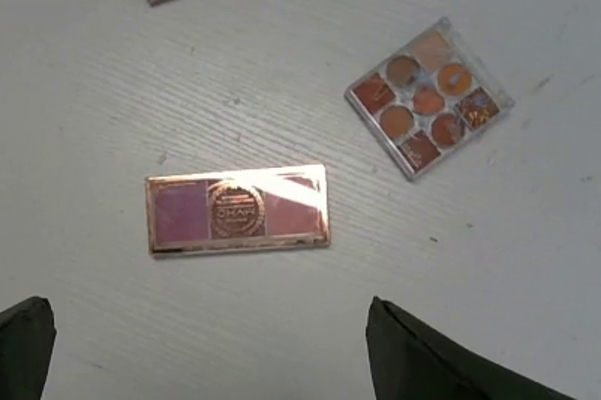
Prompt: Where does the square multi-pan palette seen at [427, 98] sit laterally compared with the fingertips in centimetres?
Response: The left/right gap between the gripper fingers and the square multi-pan palette seen at [427, 98] measures 11.7 centimeters right.

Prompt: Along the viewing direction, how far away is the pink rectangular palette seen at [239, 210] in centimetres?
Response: The pink rectangular palette seen at [239, 210] lies at roughly 34.3 centimeters from the camera.

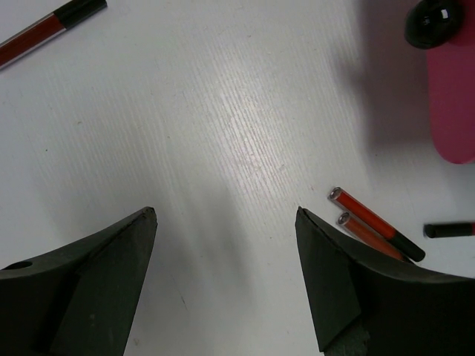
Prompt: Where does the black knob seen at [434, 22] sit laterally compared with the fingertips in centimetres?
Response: The left/right gap between the gripper fingers and the black knob seen at [434, 22] measures 12.3 centimeters right.

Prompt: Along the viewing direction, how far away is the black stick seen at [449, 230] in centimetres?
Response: The black stick seen at [449, 230] lies at roughly 26.8 centimeters from the camera.

